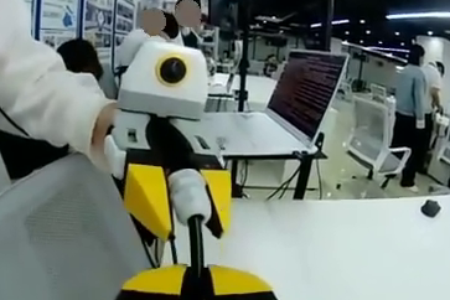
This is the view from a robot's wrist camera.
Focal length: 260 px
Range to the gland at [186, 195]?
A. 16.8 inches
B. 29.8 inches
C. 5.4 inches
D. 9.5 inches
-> C
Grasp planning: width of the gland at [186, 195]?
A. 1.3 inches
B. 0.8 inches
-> B
